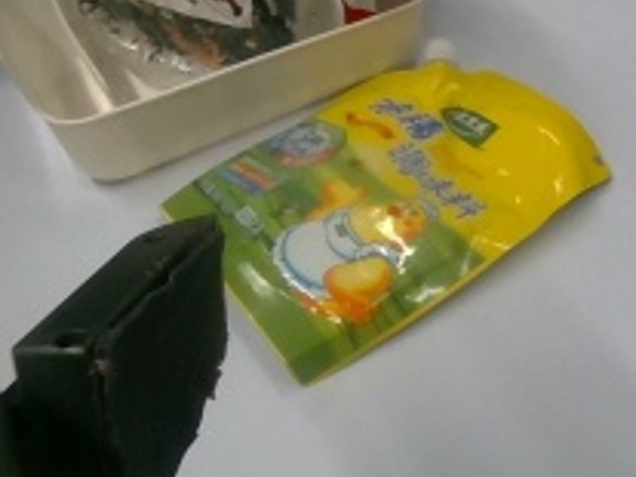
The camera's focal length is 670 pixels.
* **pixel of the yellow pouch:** [397, 204]
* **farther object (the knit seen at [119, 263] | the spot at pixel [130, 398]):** not in this picture
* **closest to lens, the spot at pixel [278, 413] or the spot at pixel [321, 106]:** the spot at pixel [278, 413]
